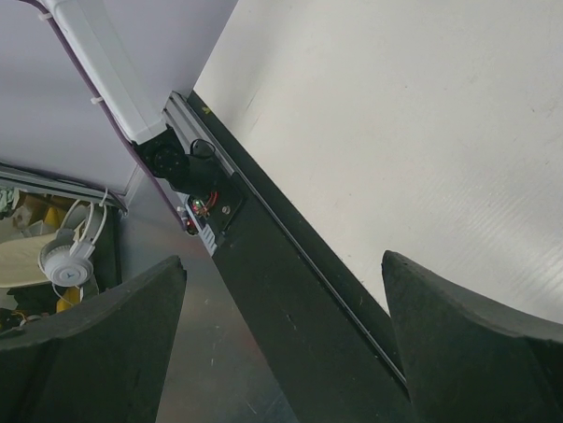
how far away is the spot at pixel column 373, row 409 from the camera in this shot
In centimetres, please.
It's roughly 34.8 centimetres from the lens.

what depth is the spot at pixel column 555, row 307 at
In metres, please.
Depth: 0.268 metres.

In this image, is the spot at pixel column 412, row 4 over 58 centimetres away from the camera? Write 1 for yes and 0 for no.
0

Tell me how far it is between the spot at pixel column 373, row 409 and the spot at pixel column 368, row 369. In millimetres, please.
Straight line: 37 millimetres.

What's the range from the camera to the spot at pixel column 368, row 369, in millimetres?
362 millimetres.

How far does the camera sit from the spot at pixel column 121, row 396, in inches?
The spot at pixel column 121, row 396 sits about 3.6 inches away.

